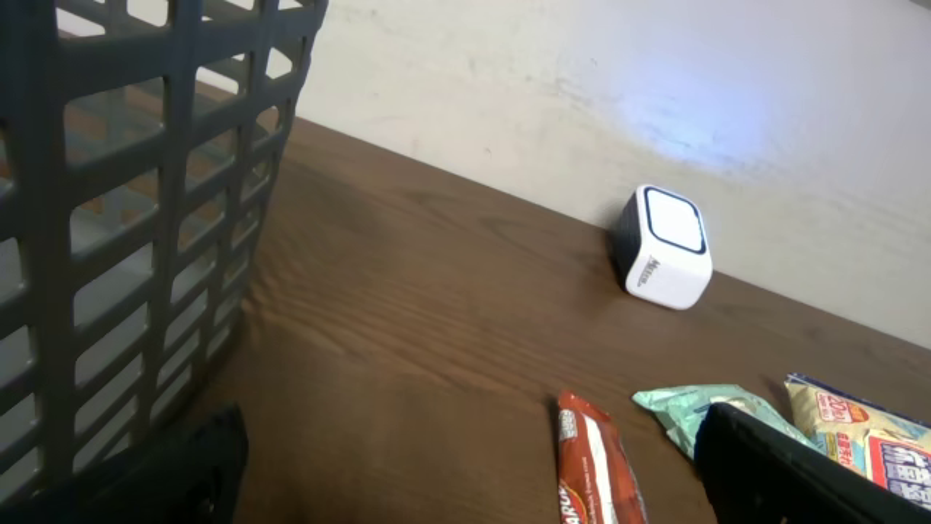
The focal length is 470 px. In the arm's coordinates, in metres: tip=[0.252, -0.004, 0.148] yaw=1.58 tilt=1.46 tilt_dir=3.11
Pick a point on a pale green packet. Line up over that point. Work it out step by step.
Pale green packet: at (680, 405)
Spot straight below the gripper: below the picture
Error right in the picture ≈ 0.225 m
Error up in the picture ≈ 0.182 m
Picture right, in the arm's axes = (cos(yaw), sin(yaw)) = (cos(1.58), sin(1.58)) = (-0.009, 1.000)
Picture up, in the arm's axes = (-sin(yaw), cos(yaw)) = (-1.000, -0.009)
Move = error right × picture right + error up × picture up = 0.225 × (-0.009, 1.000) + 0.182 × (-1.000, -0.009) = (-0.184, 0.223) m
New position = tip + move = (0.252, -0.004) + (-0.184, 0.223) = (0.068, 0.219) m
Distance to move = √((-0.184)² + 0.223²) = 0.289 m
Lined up to begin with (within 0.02 m)? 0.289 ≥ 0.02, so no
